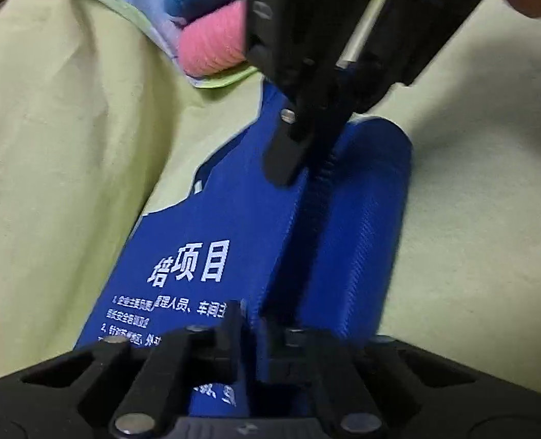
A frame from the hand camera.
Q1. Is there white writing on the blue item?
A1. Yes, there is.

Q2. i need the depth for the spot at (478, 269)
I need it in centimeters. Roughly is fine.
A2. 13 cm

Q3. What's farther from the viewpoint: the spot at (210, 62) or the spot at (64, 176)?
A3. the spot at (210, 62)

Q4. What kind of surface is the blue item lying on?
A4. It is lying on a pale, yellowish-green cloth surface.

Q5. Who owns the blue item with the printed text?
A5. Can't tell from the photo.

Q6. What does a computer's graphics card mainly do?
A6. It renders images for display.

